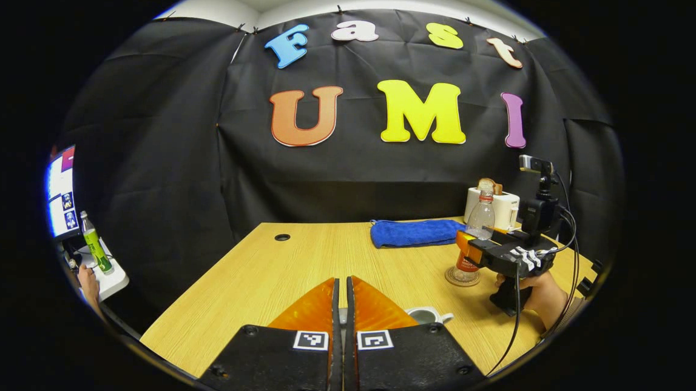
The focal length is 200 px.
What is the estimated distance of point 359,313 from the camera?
91mm

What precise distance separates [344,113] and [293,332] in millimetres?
750

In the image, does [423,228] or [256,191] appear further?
[256,191]

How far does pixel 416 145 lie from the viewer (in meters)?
0.663

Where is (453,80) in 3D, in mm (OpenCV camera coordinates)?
(452, -562, 597)

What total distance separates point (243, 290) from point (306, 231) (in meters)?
0.360

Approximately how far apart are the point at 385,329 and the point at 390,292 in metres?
0.298

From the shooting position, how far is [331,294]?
0.380 ft

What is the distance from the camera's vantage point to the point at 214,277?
32.5 cm

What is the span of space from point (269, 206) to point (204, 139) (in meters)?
0.434

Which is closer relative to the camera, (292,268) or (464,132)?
(292,268)

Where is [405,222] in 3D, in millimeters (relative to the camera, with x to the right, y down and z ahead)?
(199, 107, 648)

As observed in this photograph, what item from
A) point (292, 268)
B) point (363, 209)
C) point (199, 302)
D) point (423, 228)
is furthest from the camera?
point (363, 209)

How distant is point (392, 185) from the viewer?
69.1cm

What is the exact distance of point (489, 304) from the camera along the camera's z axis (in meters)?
0.234

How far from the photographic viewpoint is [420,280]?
0.357 m

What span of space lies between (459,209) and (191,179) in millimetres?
1062

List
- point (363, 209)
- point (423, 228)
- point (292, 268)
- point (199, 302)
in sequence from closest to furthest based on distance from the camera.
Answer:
point (199, 302)
point (292, 268)
point (423, 228)
point (363, 209)

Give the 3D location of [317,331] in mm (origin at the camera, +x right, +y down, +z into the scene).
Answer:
(-15, 76, 72)

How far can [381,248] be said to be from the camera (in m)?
0.518

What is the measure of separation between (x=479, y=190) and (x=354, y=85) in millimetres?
662

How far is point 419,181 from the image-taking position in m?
0.676

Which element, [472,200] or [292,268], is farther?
[472,200]
